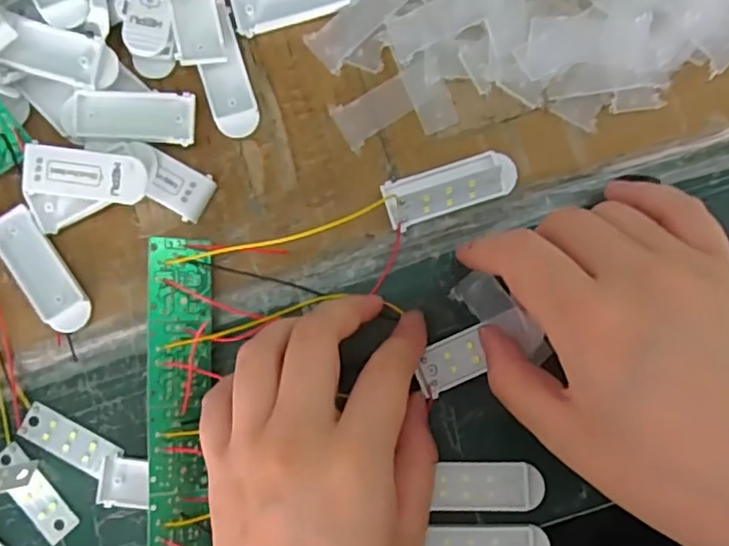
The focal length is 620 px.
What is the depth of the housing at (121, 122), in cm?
26.4
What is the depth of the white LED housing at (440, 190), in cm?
26.4
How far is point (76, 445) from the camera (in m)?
0.266
